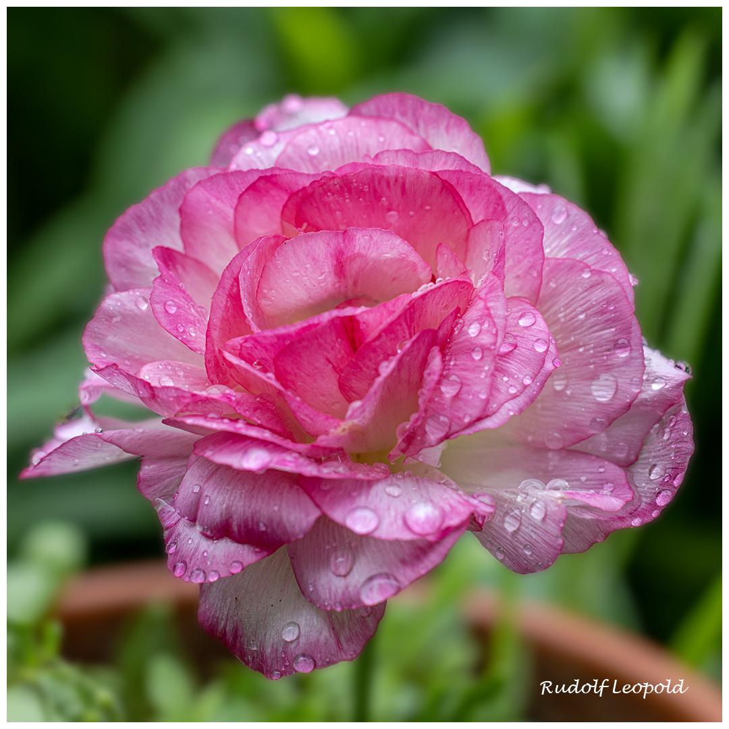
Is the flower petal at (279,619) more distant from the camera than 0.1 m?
Yep
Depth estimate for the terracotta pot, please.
0.251 m
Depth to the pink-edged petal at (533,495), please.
0.142 m
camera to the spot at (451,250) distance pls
0.151 m
